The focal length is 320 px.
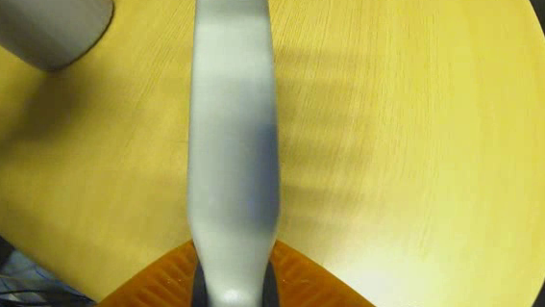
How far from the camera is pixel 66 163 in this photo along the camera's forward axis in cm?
28.7

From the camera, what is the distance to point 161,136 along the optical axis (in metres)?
0.285

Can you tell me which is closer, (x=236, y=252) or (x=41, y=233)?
(x=236, y=252)

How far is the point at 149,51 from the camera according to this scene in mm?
318

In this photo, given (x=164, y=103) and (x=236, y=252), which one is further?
(x=164, y=103)

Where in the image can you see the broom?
(232, 136)

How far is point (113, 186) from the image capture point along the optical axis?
0.903 feet

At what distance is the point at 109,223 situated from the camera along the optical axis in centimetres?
26.5

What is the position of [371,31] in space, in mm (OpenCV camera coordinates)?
(111, -144, 295)

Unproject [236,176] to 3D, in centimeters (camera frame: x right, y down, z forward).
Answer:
(-1.1, 0.8, 9.8)

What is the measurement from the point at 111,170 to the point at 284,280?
0.789 ft

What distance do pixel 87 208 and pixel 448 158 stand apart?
1.168 feet

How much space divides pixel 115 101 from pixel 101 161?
0.078 metres

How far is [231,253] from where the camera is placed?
94 millimetres

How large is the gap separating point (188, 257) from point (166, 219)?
15.6 cm

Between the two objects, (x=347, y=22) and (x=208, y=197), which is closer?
(x=208, y=197)

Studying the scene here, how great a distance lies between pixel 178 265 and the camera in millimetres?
111

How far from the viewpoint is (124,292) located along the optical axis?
0.089 meters

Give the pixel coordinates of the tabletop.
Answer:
[397, 136]
